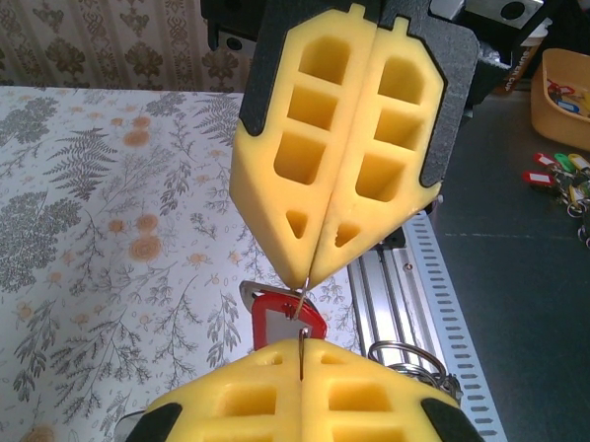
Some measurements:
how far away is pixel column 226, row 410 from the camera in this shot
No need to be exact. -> ~7 centimeters
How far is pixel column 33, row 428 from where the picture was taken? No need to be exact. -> ~35 centimeters
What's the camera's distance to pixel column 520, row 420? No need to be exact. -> ~39 centimeters
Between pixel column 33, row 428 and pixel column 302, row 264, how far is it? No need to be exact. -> ~40 centimeters
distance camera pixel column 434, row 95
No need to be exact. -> ~9 centimeters
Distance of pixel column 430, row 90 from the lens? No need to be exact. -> ~9 centimeters
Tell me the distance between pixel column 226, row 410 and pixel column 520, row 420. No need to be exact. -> ~44 centimeters
